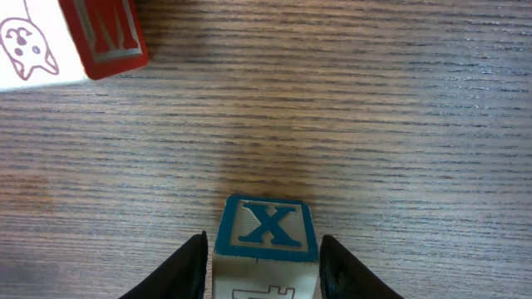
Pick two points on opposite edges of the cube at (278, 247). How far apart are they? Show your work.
True size ≈ 3.0 cm
Endpoints: (214, 247), (317, 247)
Size in the image = 317 - 214 = 103 px
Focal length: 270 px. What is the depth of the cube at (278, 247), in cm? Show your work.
Depth = focal length · true size / size in the image = 270 · 3.0 / 103 = 7.9 cm
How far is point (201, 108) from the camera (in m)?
0.09
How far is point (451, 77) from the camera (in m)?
0.08
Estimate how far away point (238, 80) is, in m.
0.08
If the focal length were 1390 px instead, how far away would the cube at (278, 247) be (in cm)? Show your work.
Depth = focal length · true size / size in the image = 1390 · 3.0 / 103 = 40.5 cm
